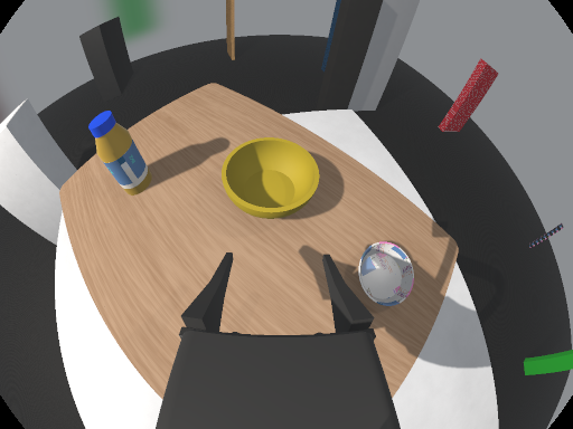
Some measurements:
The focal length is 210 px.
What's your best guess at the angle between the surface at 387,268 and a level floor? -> About 0 deg.
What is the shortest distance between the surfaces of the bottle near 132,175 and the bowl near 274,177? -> About 11.2 cm.
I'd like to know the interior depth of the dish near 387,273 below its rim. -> About 1.3 cm.
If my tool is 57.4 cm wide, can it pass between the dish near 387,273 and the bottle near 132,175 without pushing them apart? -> No.
